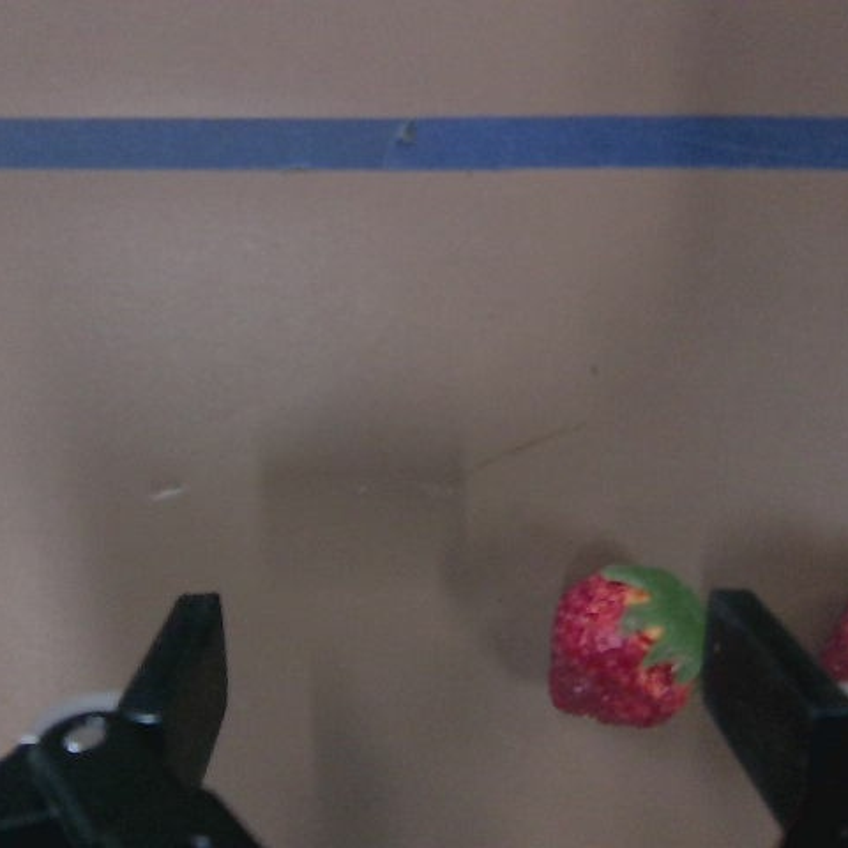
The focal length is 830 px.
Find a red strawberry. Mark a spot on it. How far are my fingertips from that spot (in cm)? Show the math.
Where the fingertips would meet: at (462, 621), depth ≈ 15.9 cm
Red strawberry: at (626, 649), depth ≈ 15.7 cm
Forward = object depth − fingertip depth = 15.7 − 15.9 = -0.2 cm
Right of the fingertips ≈ 3.1 cm
Down from the fingertips ≈ 0.5 cm
Straight-line distance = √(forward² + right² + down²) = √((-0.2)² + 3.1² + 0.5²) = 3.1 cm
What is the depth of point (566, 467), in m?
0.176
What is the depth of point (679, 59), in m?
0.156
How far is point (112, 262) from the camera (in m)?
0.168
